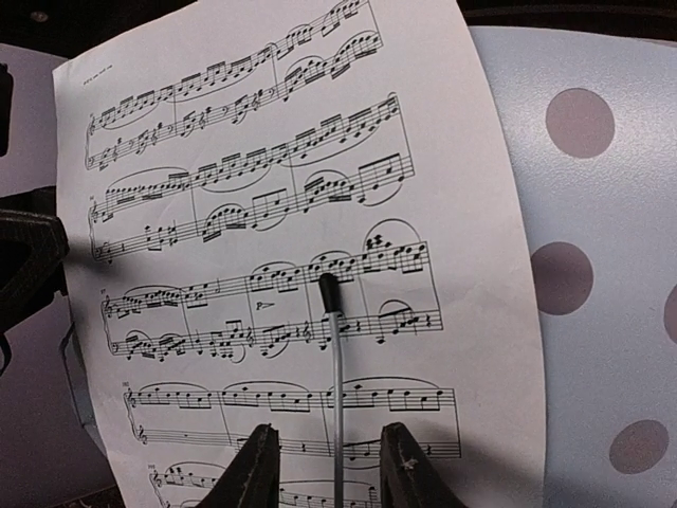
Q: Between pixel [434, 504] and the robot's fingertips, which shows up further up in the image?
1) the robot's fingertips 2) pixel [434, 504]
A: 1) the robot's fingertips
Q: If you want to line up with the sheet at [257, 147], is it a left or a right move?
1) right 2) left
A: 2) left
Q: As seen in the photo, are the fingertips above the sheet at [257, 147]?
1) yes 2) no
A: 2) no
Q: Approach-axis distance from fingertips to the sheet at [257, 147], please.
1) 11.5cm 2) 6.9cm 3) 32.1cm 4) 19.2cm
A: 2) 6.9cm
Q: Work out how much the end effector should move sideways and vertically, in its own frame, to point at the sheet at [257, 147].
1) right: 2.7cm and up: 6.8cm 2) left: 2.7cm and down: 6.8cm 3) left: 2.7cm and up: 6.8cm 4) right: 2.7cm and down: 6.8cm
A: 3) left: 2.7cm and up: 6.8cm
